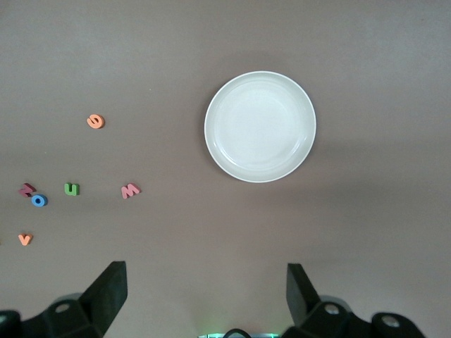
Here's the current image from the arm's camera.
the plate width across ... 19.6 cm
